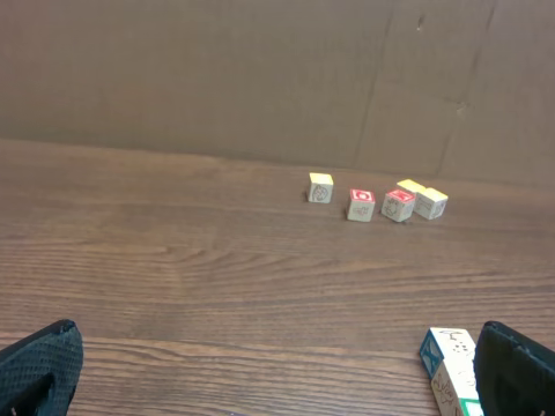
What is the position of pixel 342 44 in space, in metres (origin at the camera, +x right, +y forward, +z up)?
(0.093, 0.536, 0.234)

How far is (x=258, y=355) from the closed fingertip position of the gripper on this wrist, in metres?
0.212

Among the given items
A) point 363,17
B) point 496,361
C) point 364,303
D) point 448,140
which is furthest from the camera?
point 448,140

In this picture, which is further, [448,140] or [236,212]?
[448,140]

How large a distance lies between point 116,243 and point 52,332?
1.099 feet

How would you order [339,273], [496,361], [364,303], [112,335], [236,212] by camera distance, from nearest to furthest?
[496,361], [112,335], [364,303], [339,273], [236,212]

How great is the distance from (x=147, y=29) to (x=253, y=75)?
0.526 ft

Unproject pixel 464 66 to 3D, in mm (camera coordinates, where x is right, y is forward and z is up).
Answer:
(276, 556, 210)

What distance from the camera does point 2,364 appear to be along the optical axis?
0.221ft

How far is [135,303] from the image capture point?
12.70 inches

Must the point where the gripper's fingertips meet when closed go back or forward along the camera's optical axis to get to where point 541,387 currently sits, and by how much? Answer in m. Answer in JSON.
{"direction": "back", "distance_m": 0.027}

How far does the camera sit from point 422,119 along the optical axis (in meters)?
0.593

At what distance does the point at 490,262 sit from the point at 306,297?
0.238 metres

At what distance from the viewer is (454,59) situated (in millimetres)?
551

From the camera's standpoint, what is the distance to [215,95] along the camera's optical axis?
56.9 centimetres

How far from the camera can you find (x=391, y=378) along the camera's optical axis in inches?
11.27

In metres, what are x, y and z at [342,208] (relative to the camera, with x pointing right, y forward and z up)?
(0.089, 0.512, -0.001)

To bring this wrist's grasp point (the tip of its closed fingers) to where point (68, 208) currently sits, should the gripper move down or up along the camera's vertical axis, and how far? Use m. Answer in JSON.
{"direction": "up", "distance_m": 0.033}

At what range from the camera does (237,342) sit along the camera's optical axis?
29.9 cm

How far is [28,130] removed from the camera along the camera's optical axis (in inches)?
23.30

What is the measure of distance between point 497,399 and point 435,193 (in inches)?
18.46

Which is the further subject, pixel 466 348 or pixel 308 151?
pixel 308 151

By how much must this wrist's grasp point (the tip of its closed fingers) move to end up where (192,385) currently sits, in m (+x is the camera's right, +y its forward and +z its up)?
(-0.058, 0.167, -0.091)

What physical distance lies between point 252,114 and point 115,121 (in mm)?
217

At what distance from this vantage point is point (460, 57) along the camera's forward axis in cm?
54.9

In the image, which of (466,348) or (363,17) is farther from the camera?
(363,17)

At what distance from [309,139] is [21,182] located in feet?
1.347
